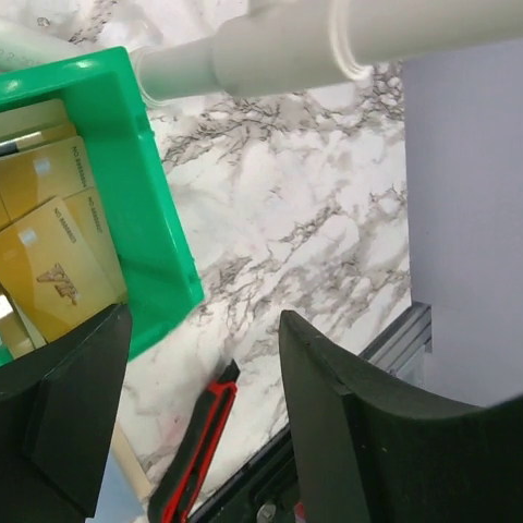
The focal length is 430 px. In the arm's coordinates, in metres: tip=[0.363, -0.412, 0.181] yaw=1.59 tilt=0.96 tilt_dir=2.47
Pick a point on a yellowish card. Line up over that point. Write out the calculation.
Yellowish card: at (39, 258)
Going straight down, the gripper lands at: (48, 266)
Error right in the image ≈ -0.005 m
Error up in the image ≈ 0.005 m
Image right, in the arm's axes = (cos(yaw), sin(yaw)) = (cos(1.59), sin(1.59)) = (-0.019, 1.000)
Image up, in the arm's axes = (-sin(yaw), cos(yaw)) = (-1.000, -0.019)
Move = error right × image right + error up × image up = -0.005 × (-0.019, 1.000) + 0.005 × (-1.000, -0.019) = (-0.005, -0.005) m
New position = tip + move = (0.363, -0.412) + (-0.005, -0.005) = (0.358, -0.417) m
Distance to move = √((-0.005)² + (-0.005)²) = 0.007 m
Lined up before moving (within 0.02 m)? 0.007 < 0.02, so yes
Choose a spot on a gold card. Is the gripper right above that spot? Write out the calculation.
Gold card: at (33, 177)
Going straight down, the gripper lands at: (48, 266)
Error right in the image ≈ -0.007 m
Error up in the image ≈ 0.052 m
Image right, in the arm's axes = (cos(yaw), sin(yaw)) = (cos(1.59), sin(1.59)) = (-0.019, 1.000)
Image up, in the arm's axes = (-sin(yaw), cos(yaw)) = (-1.000, -0.019)
Move = error right × image right + error up × image up = -0.007 × (-0.019, 1.000) + 0.052 × (-1.000, -0.019) = (-0.052, -0.008) m
New position = tip + move = (0.363, -0.412) + (-0.052, -0.008) = (0.311, -0.420) m
Distance to move = √((-0.052)² + (-0.008)²) = 0.053 m
Lined up (within 0.02 m)? 0.053 ≥ 0.02, so no
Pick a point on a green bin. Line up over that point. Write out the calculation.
Green bin: at (163, 289)
Going straight down, the gripper lands at: (48, 266)
Error right in the image ≈ 0.058 m
Error up in the image ≈ -0.017 m
Image right, in the arm's axes = (cos(yaw), sin(yaw)) = (cos(1.59), sin(1.59)) = (-0.019, 1.000)
Image up, in the arm's axes = (-sin(yaw), cos(yaw)) = (-1.000, -0.019)
Move = error right × image right + error up × image up = 0.058 × (-0.019, 1.000) + (-0.017) × (-1.000, -0.019) = (0.016, 0.058) m
New position = tip + move = (0.363, -0.412) + (0.016, 0.058) = (0.379, -0.354) m
Distance to move = √(0.016² + 0.058²) = 0.060 m
Lined up before moving (within 0.02 m)? 0.060 ≥ 0.02, so no
